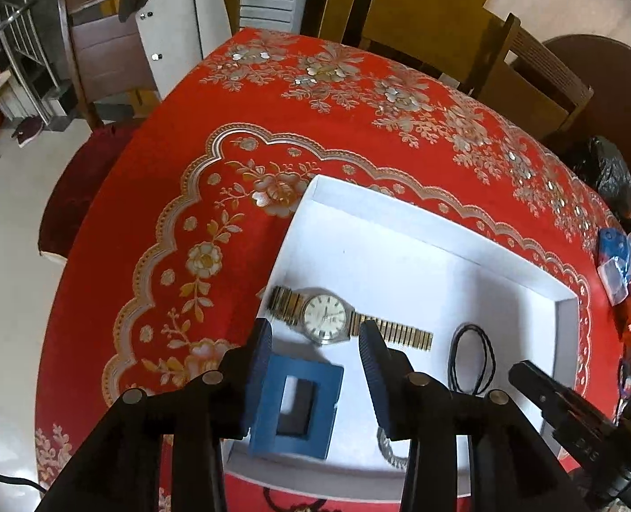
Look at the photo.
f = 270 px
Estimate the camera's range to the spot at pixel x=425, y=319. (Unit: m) 0.201 meters
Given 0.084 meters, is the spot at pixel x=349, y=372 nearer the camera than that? no
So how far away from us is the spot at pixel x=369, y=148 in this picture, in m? 0.255 meters
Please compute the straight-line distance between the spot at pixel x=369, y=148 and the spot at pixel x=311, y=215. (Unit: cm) 10.4 centimeters
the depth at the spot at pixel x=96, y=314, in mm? 159 millimeters
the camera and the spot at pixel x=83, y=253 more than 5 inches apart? yes
